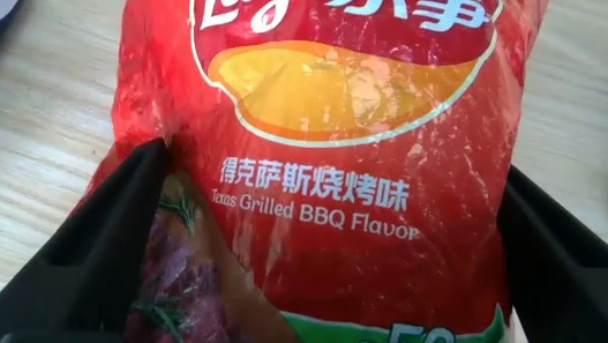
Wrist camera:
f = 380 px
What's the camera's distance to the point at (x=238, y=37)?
The camera is 3.6 in from the point at (x=238, y=37).
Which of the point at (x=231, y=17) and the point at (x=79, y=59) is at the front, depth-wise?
Looks like the point at (x=231, y=17).
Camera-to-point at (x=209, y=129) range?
Estimated at 3.7 in.
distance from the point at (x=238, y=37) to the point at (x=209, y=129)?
Roughly 0.9 in in a straight line.
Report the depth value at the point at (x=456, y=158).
That's 3.2 in.
